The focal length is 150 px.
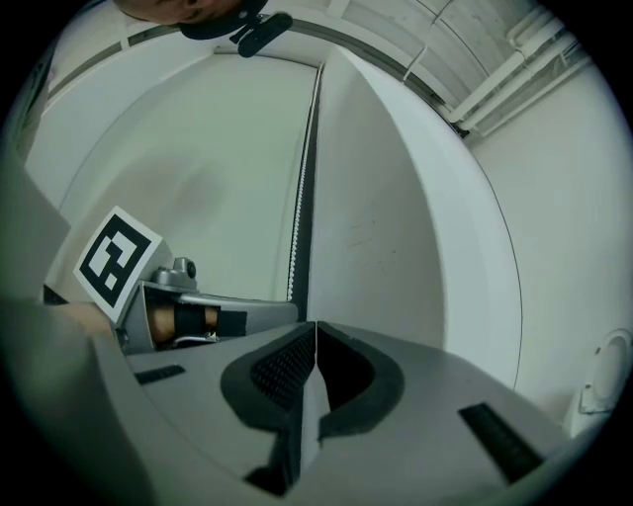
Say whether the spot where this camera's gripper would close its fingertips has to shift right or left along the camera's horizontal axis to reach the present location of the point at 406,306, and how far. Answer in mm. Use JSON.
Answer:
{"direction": "right", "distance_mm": 63}

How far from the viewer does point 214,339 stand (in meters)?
0.091

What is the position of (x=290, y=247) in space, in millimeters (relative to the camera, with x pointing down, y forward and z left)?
(-5, 261, 48)

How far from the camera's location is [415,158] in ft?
0.258

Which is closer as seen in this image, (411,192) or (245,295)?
(411,192)

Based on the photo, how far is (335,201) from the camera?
0.194 m

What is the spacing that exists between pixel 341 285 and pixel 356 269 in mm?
26

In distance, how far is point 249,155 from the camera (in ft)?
0.904

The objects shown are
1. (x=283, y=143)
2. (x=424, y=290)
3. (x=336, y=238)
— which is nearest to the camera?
(x=424, y=290)

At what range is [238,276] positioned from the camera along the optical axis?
0.218 m

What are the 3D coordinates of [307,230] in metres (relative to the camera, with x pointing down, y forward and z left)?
(-0.039, 0.287, 0.019)

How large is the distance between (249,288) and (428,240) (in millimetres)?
233

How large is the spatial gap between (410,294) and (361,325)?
64 millimetres

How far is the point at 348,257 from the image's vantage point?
14.6 cm

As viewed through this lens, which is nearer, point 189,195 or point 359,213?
point 359,213

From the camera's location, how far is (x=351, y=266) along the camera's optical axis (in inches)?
5.53

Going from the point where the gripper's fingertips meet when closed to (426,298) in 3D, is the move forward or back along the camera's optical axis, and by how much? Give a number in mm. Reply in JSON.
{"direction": "back", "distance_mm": 31}

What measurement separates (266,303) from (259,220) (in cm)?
17.6

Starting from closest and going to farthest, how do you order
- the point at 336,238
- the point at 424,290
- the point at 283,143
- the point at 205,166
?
the point at 424,290 → the point at 336,238 → the point at 205,166 → the point at 283,143

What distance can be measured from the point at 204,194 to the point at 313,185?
0.728ft

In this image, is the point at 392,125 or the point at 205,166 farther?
the point at 205,166

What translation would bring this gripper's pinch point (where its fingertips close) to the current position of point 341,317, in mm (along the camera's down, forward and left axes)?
(14, 35, -32)

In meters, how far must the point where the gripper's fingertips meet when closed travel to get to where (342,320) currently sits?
0.049

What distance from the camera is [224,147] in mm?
258

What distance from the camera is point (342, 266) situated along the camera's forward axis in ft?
0.501

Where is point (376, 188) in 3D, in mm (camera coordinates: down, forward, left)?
(-51, 113, -49)

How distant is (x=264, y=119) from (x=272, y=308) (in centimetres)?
46.9
